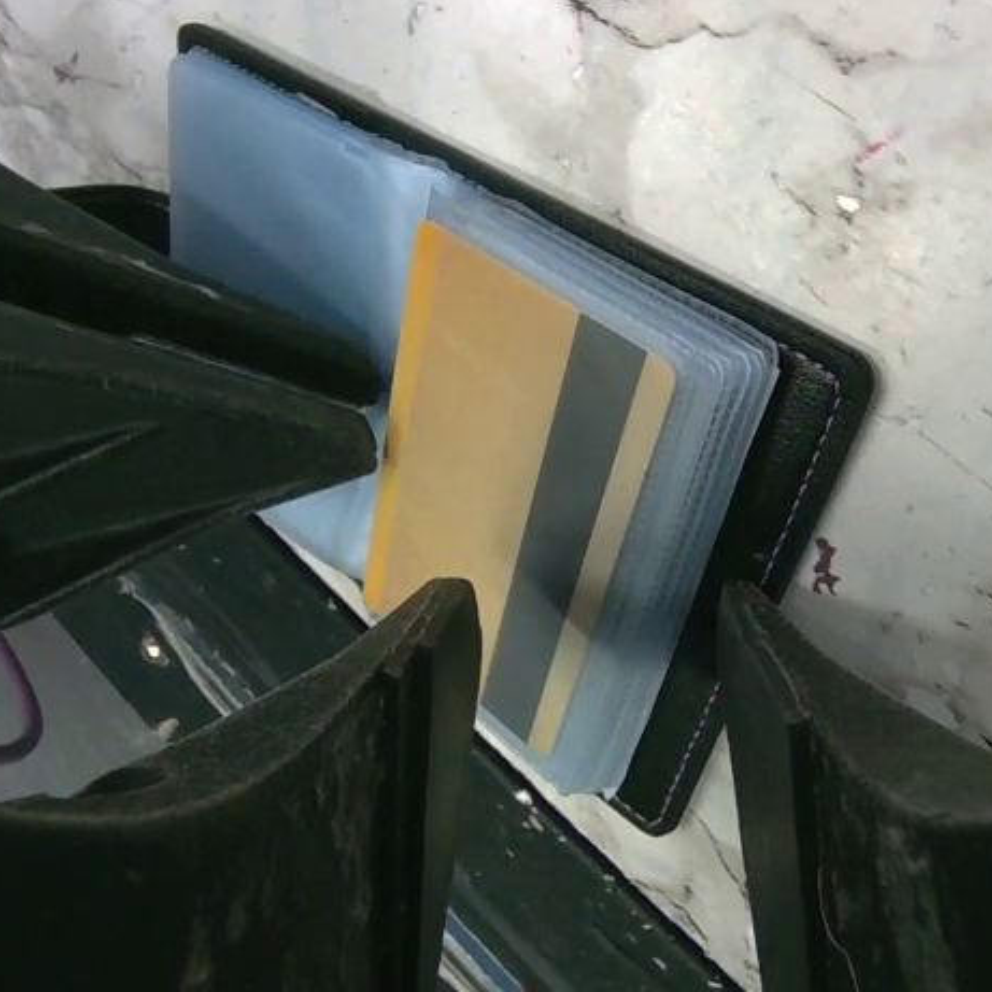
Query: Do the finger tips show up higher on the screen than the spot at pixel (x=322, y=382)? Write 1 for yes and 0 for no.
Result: 0
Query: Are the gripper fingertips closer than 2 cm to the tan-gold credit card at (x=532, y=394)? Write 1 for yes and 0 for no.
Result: 0
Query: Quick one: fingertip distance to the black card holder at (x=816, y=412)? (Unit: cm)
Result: approx. 4.6 cm
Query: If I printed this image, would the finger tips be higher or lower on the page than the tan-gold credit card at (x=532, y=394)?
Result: lower
